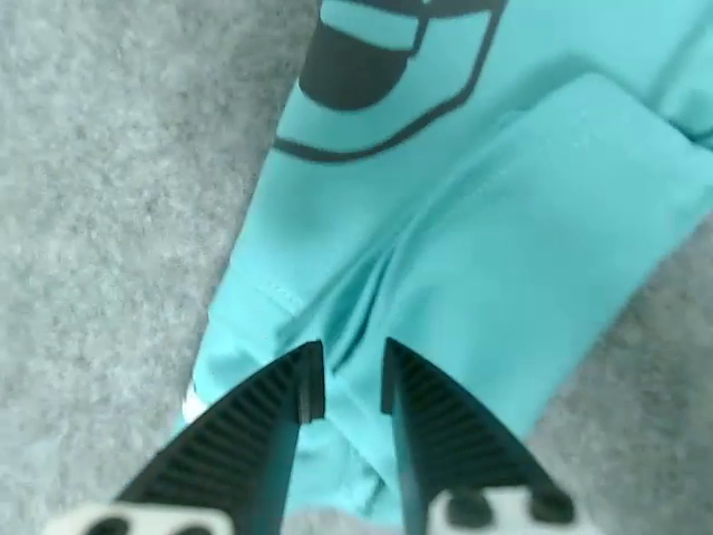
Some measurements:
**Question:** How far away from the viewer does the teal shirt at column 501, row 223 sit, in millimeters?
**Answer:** 154 millimeters

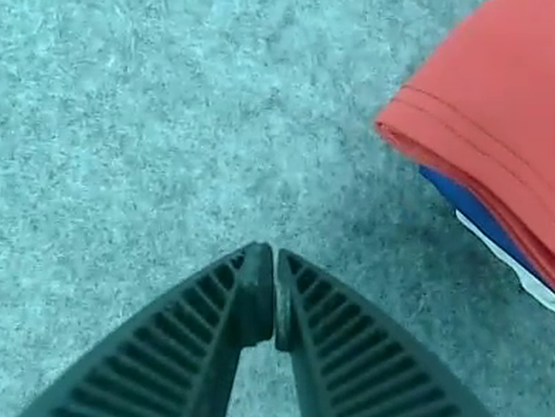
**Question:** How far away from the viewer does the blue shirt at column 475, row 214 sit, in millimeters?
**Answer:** 203 millimeters

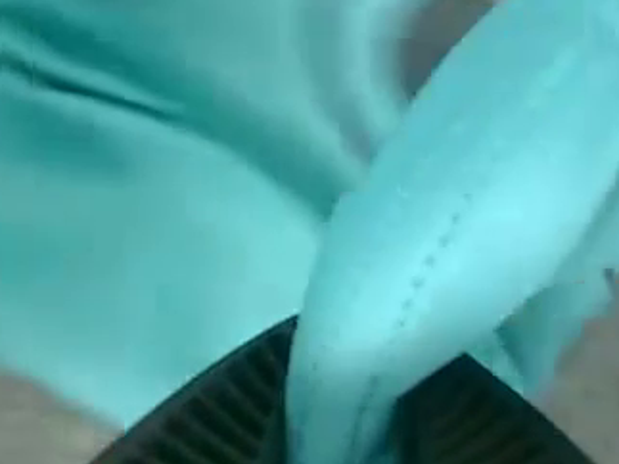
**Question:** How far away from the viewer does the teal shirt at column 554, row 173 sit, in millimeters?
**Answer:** 104 millimeters

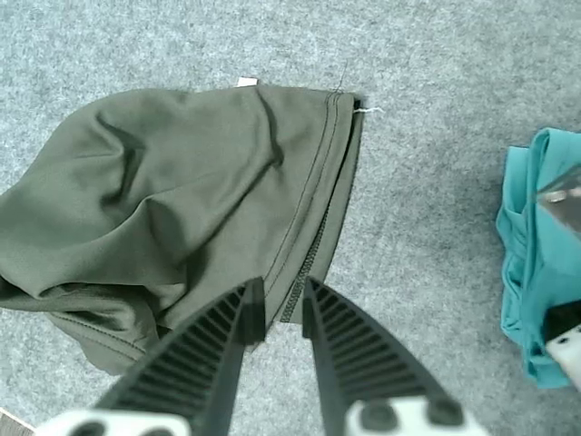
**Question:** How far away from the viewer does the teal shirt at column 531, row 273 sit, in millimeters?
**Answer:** 230 millimeters

